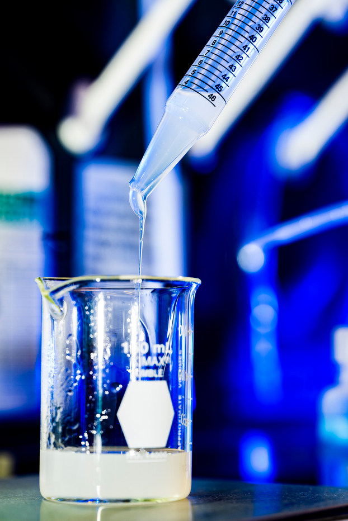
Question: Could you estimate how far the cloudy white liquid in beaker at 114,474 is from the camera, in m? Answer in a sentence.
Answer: The scene depth at the cloudy white liquid in beaker at 114,474 is 0.303 metres.

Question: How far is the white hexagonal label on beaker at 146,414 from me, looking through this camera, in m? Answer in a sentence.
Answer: The range from the camera to the white hexagonal label on beaker at 146,414 is 0.309 metres.

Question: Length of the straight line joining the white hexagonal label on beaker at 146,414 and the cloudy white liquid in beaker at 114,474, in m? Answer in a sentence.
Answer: Measured point to point, the white hexagonal label on beaker at 146,414 and the cloudy white liquid in beaker at 114,474 are 0.024 metres apart.

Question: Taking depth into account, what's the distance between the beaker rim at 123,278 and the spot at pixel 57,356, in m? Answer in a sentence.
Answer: As the crow flies, the beaker rim at 123,278 to the spot at pixel 57,356 is 0.041 metres.

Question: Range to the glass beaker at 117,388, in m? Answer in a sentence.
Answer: Seen from the camera, the glass beaker at 117,388 lies at a depth of 0.310 metres.

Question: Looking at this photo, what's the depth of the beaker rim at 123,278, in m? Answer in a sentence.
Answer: In camera coordinates, the beaker rim at 123,278 has a depth of 0.310 metres.

